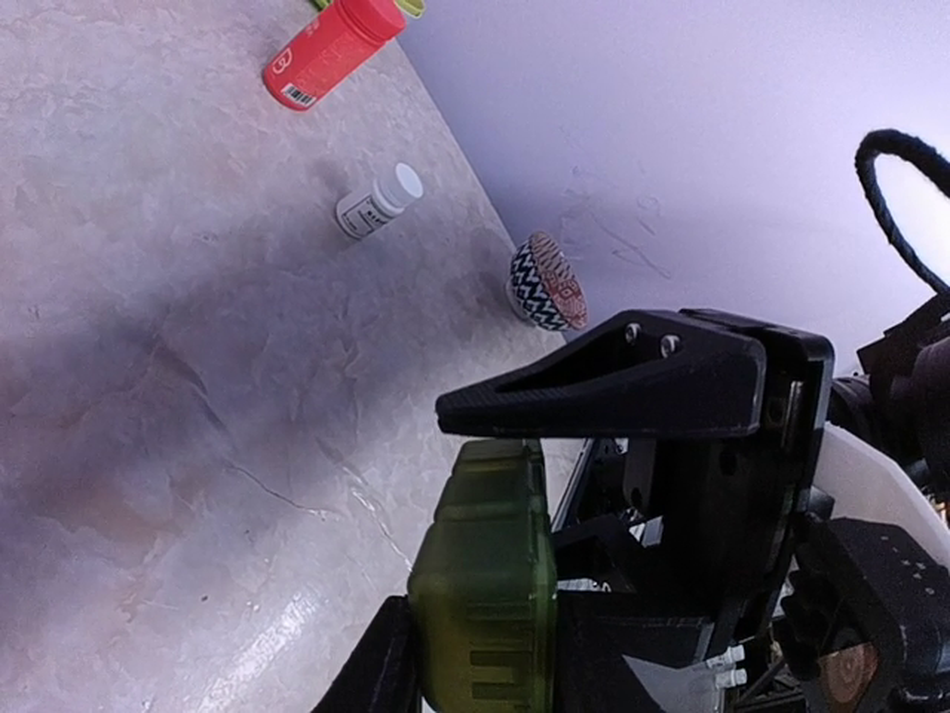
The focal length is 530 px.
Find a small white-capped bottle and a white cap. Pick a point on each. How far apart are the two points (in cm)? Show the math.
Small white-capped bottle: at (367, 208), depth ≈ 35.0 cm
White cap: at (401, 184), depth ≈ 33.9 cm
Gap across the image ≈ 2.8 cm
Depth gap = 35.0 - 33.9 = 1.1 cm
Straight-line distance = sqrt(gap across the image^2 + depth gap^2) = sqrt(2.8^2 + 1.1^2) = 3.0 cm
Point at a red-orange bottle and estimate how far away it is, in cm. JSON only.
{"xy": [351, 30], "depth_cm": 30.9}
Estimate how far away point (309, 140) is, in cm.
36.7
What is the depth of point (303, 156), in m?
0.355
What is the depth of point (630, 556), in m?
0.153
